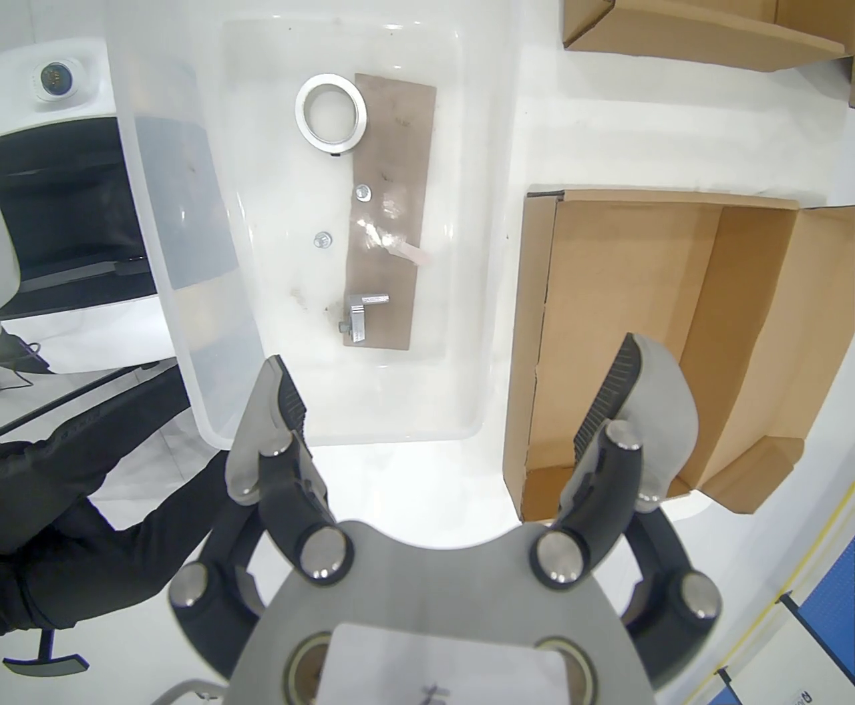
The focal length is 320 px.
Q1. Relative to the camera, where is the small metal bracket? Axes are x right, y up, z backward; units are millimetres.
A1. (-71, 20, -287)

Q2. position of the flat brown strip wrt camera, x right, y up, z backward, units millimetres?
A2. (-38, 134, -249)

